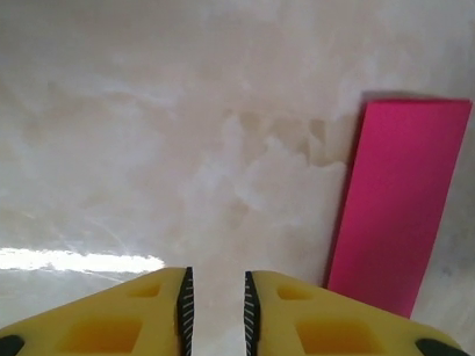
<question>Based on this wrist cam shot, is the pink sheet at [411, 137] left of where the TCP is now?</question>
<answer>no</answer>
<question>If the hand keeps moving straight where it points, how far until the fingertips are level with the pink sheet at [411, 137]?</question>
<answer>0.137 metres forward.</answer>
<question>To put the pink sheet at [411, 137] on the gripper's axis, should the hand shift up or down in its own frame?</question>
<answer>Down.</answer>
